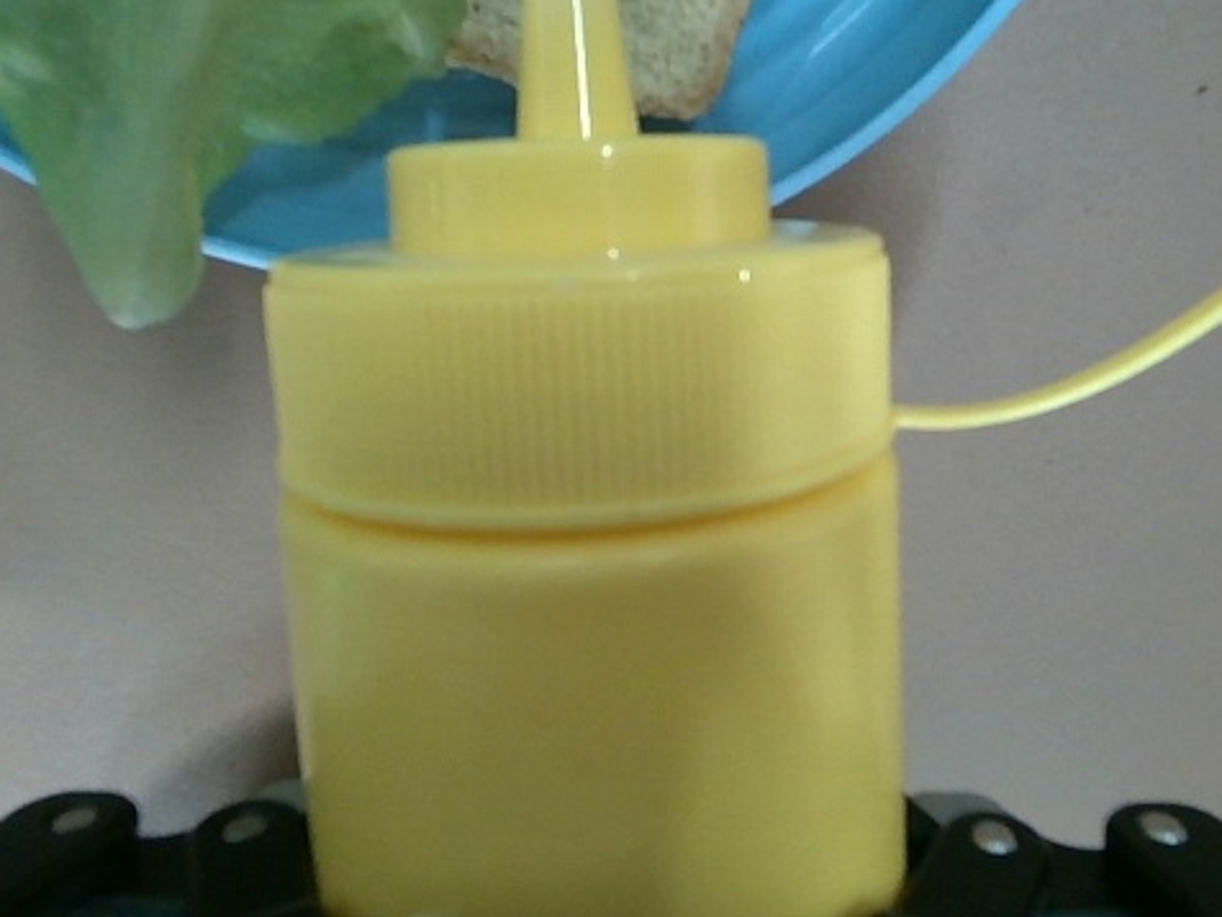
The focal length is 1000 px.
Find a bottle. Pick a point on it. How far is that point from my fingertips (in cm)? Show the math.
Where the fingertips would meet: pixel (649, 725), depth ≈ 16.4 cm
Bottle: pixel (586, 592), depth ≈ 6.8 cm
Ahead = object depth - fingertip depth = 6.8 - 16.4 = -9.6 cm
Right of the fingertips ≈ 0.2 cm
Down from the fingertips ≈ -4.4 cm
Straight-line distance = √(ahead² + right² + down²) = √((-9.6)² + 0.2² + (-4.4)²) = 10.6 cm
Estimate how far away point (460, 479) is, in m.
0.07
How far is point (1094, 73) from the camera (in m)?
0.17
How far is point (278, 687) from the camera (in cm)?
22.9
